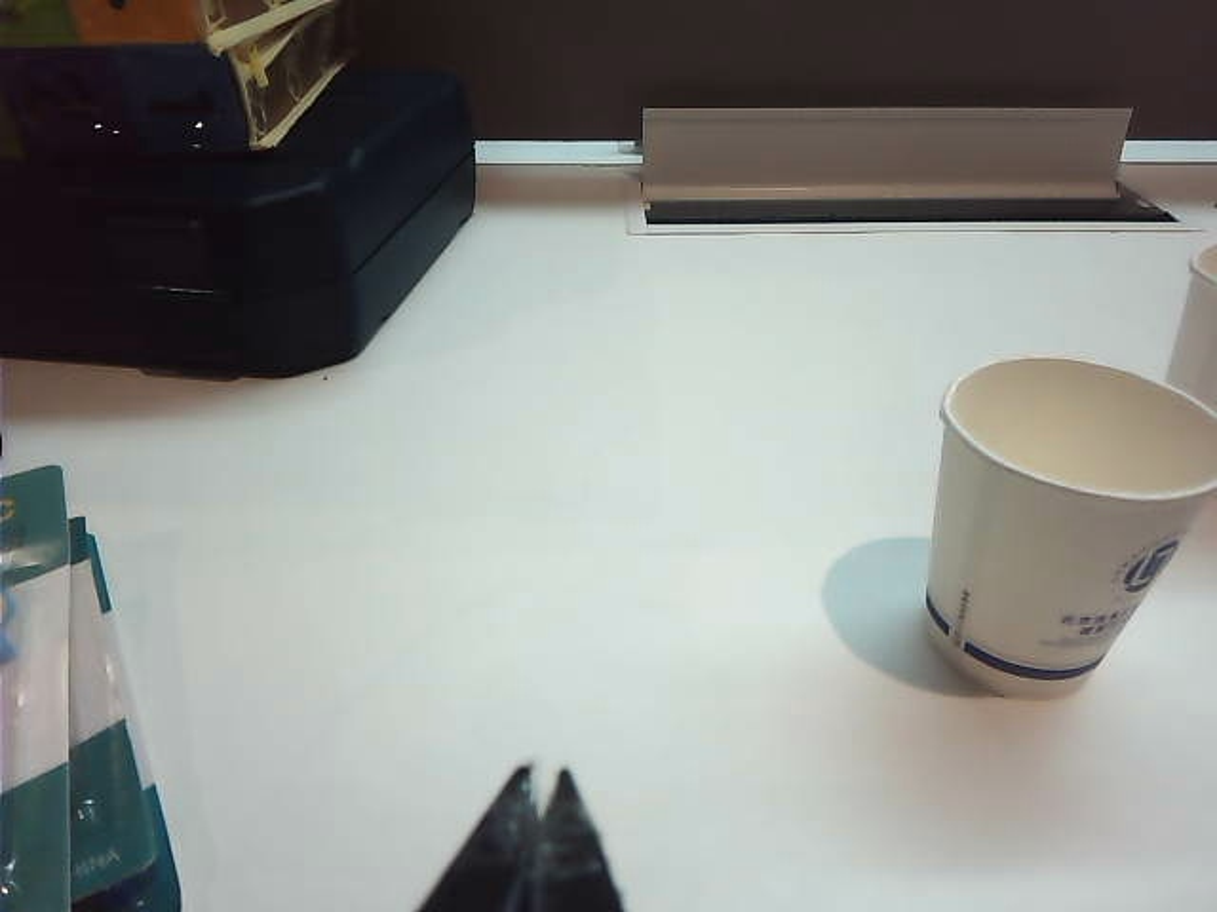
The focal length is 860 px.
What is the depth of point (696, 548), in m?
0.324
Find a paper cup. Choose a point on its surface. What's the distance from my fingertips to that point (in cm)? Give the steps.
Where the fingertips would meet: at (540, 804), depth ~ 9.5 cm
Paper cup: at (1079, 466), depth ~ 27.6 cm
Forward = object depth - fingertip depth = 27.6 - 9.5 = 18.1 cm
Right of the fingertips ~ 15.4 cm
Down from the fingertips ~ -3.5 cm
Total distance = sqrt(forward**2 + right**2 + down**2) = sqrt(18.1**2 + 15.4**2 + (-3.5)**2) = 24.0 cm
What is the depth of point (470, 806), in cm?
23.6
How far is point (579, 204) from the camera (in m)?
0.640
